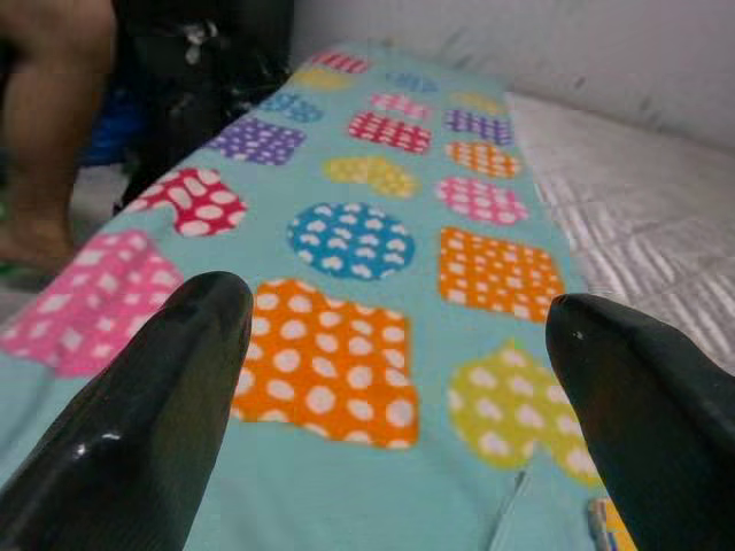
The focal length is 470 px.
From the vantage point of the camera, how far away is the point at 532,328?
1.369 ft

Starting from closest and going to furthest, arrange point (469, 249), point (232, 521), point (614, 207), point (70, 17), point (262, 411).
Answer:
1. point (232, 521)
2. point (262, 411)
3. point (469, 249)
4. point (70, 17)
5. point (614, 207)

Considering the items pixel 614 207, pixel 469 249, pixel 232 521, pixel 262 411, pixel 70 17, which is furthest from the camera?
pixel 614 207

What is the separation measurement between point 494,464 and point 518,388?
7.6cm

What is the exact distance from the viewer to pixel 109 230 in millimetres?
378

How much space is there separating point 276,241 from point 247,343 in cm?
34.3

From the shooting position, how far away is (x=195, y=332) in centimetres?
7.3

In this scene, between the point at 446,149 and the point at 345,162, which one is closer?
the point at 345,162

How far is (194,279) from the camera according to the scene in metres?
0.093

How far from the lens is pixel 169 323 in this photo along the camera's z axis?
7.4cm

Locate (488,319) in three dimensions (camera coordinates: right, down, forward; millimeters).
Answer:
(103, 41, 414)

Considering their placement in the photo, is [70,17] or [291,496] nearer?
[291,496]

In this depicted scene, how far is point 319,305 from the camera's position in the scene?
0.379 m

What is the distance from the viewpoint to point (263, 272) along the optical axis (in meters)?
0.397

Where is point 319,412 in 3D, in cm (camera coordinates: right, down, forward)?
(-3.4, 8.8, 29.7)

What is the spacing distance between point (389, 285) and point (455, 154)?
38.5 cm

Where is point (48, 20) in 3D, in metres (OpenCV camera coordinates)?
(-0.413, -0.324, 0.597)

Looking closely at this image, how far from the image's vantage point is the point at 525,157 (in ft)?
2.670

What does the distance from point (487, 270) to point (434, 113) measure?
497 mm

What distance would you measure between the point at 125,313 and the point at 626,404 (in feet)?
1.076

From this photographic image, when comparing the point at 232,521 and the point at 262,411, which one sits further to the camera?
the point at 262,411

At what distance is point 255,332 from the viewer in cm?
34.2

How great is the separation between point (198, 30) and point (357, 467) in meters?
0.963
